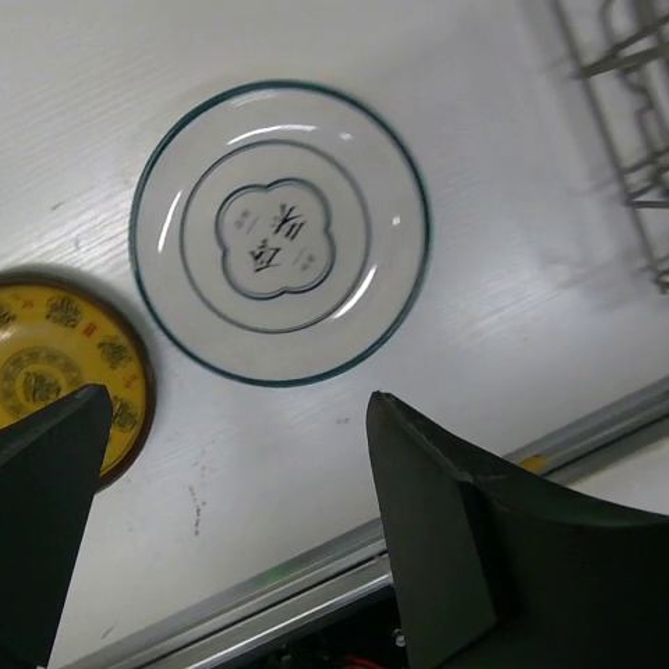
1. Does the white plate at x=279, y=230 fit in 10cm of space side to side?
Nope.
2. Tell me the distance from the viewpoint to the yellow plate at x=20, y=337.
About 34cm.
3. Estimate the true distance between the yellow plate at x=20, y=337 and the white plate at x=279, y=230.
About 17cm.
